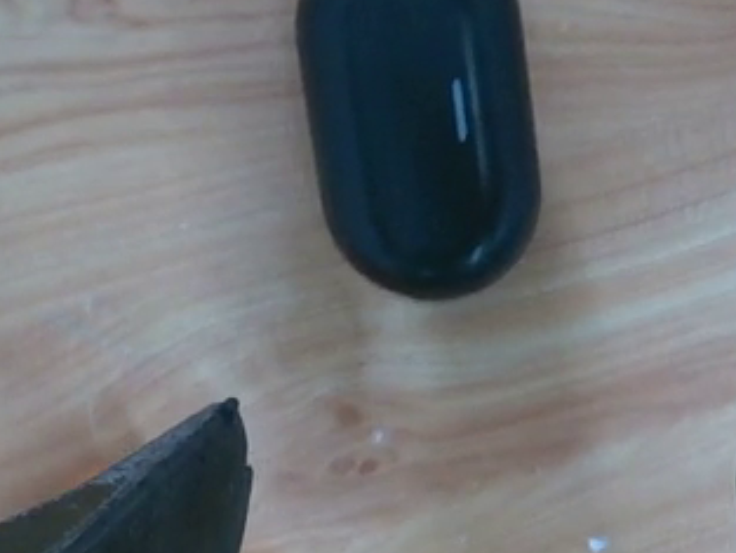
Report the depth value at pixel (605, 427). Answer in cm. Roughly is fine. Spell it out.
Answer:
Twenty centimetres.
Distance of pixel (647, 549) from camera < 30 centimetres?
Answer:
Yes.
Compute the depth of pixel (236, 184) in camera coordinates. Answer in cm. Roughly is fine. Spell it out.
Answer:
Twenty centimetres.
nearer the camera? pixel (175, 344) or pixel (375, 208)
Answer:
Pixel (375, 208).
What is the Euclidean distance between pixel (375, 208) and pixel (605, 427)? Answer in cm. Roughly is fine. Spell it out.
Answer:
Seven centimetres.
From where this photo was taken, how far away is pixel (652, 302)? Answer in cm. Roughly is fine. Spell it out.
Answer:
Twenty centimetres.
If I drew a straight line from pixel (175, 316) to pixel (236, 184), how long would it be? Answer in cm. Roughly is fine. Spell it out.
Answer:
Three centimetres.
